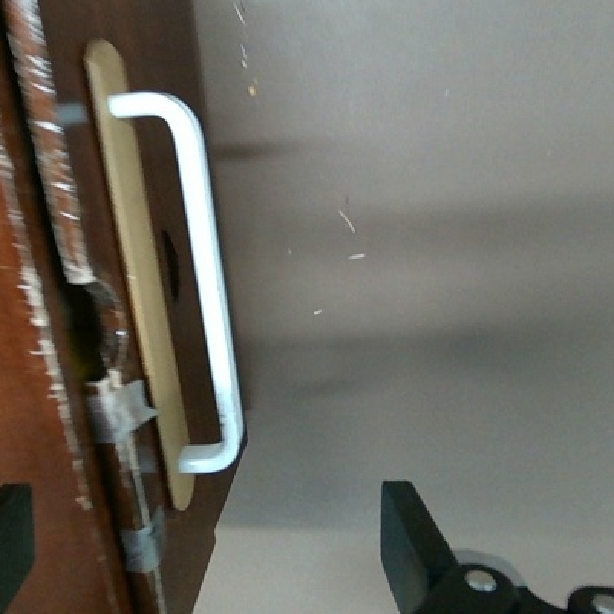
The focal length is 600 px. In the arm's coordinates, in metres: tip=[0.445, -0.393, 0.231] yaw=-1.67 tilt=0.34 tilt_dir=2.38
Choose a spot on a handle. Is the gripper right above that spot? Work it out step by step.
Handle: at (209, 297)
Spot straight below the gripper: (306, 240)
Error right in the image: about -0.021 m
Error up in the image: about 0.023 m, ignoring height (the point only appears below the landing spot because of the viewpoint)
Image right, in the arm's axes = (cos(yaw), sin(yaw)) = (cos(-1.67), sin(-1.67)) = (-0.099, -0.995)
Image up, in the arm's axes = (-sin(yaw), cos(yaw)) = (0.995, -0.099)
Move = error right * image right + error up * image up = -0.021 * (-0.099, -0.995) + 0.023 * (0.995, -0.099) = (0.025, 0.019) m
New position = tip + move = (0.445, -0.393) + (0.025, 0.019) = (0.470, -0.374) m
Distance to move = sqrt(0.025^2 + 0.019^2) = 0.031 m
Lined up (within 0.02 m)? 0.031 >= 0.02, so no
